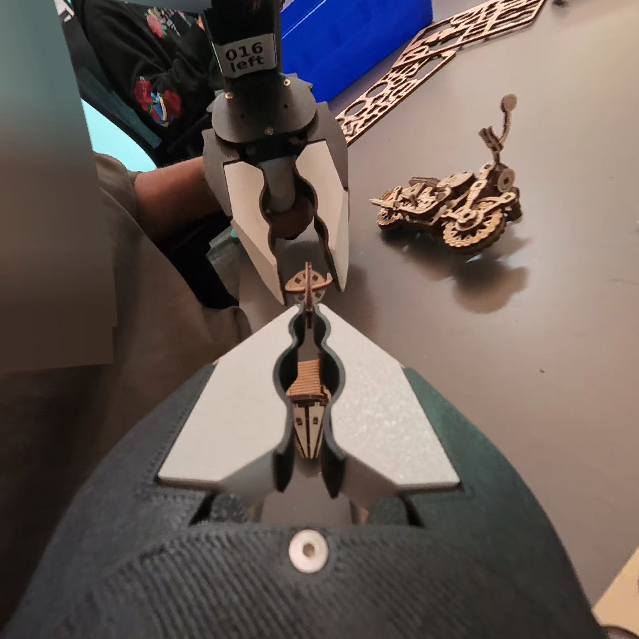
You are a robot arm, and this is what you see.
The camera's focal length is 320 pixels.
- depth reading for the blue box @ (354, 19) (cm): 45.3
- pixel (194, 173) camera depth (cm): 33.9
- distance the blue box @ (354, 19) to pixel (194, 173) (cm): 33.1
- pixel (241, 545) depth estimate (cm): 4.8
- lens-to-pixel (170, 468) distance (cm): 6.4
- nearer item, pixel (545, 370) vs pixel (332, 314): pixel (332, 314)
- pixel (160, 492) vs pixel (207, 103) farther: pixel (207, 103)
